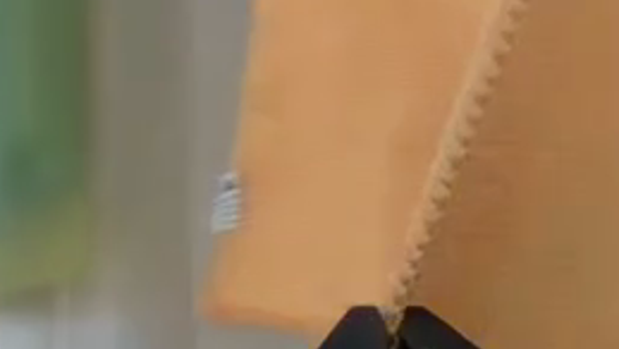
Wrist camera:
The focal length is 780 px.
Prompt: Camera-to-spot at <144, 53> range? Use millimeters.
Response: 345 millimeters

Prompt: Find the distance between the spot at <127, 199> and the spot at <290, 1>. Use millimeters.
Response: 113 millimeters

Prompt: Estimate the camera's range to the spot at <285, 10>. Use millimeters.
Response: 293 millimeters

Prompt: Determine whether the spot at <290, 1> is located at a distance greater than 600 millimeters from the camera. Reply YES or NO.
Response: NO

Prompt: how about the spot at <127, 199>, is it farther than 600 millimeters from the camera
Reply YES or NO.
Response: NO

